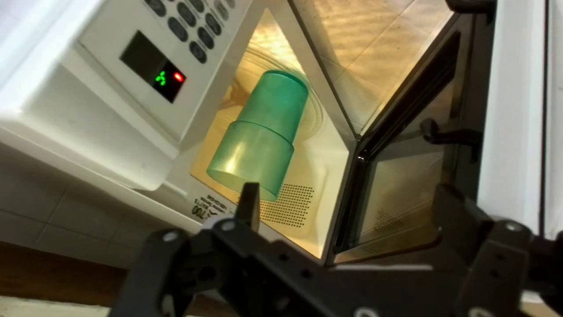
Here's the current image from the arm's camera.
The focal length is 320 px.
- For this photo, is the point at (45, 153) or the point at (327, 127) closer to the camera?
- the point at (45, 153)
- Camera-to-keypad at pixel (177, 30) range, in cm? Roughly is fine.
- approximately 19 centimetres
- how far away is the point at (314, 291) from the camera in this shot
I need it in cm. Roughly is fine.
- approximately 8 centimetres
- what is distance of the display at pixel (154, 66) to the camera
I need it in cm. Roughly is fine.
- approximately 17 centimetres
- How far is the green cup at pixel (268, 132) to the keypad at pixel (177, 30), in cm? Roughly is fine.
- approximately 17 centimetres
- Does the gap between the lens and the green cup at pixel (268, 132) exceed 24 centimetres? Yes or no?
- yes
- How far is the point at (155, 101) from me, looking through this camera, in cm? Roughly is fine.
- approximately 18 centimetres
